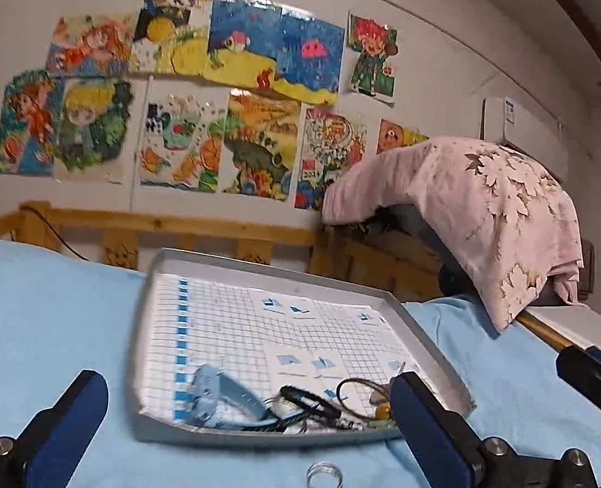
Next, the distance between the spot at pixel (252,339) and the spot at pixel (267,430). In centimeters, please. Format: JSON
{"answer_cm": 12.7}
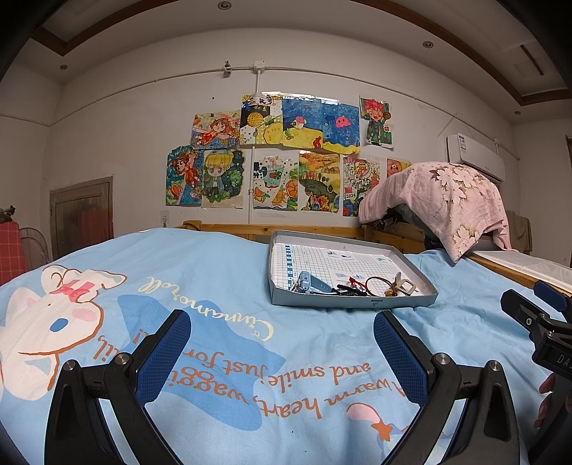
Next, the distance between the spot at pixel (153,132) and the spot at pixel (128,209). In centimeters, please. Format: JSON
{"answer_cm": 54.4}
